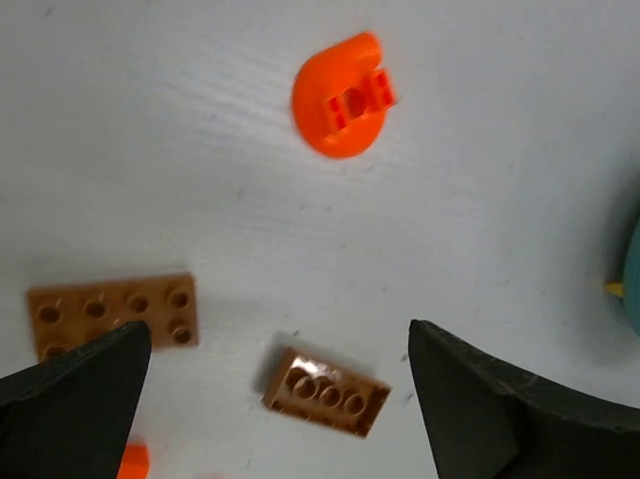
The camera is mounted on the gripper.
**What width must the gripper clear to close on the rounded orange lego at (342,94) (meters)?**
0.042 m

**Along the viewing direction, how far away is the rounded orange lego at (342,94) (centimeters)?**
18.7 cm

